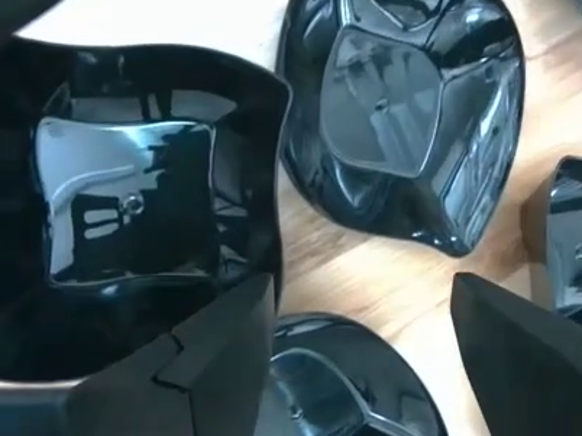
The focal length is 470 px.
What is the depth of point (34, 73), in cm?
14.1
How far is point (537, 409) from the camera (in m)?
0.07
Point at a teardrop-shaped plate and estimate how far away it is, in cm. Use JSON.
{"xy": [335, 391], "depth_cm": 17.4}
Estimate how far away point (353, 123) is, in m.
0.16
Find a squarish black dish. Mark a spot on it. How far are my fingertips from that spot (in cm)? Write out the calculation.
Where the fingertips would meet: at (366, 298), depth ≈ 11.0 cm
Squarish black dish: at (401, 65), depth ≈ 16.2 cm
Forward = object depth - fingertip depth = 16.2 - 11.0 = 5.2 cm
Right of the fingertips ≈ 1.7 cm
Down from the fingertips ≈ -7.1 cm
Total distance = √(forward² + right² + down²) = √(5.2² + 1.7² + (-7.1)²) = 9.0 cm
